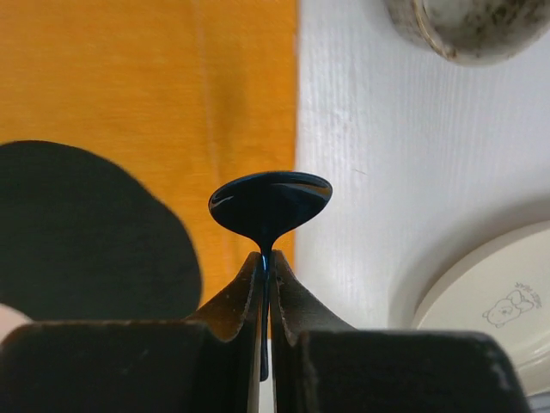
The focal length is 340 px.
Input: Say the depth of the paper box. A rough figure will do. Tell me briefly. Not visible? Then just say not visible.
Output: not visible
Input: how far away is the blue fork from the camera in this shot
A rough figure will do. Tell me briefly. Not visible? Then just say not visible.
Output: not visible
Input: what is distance of the dark spoon to the camera
A rough figure will do. Tell me briefly. Not visible? Then just say not visible.
Output: 126 mm, roughly.
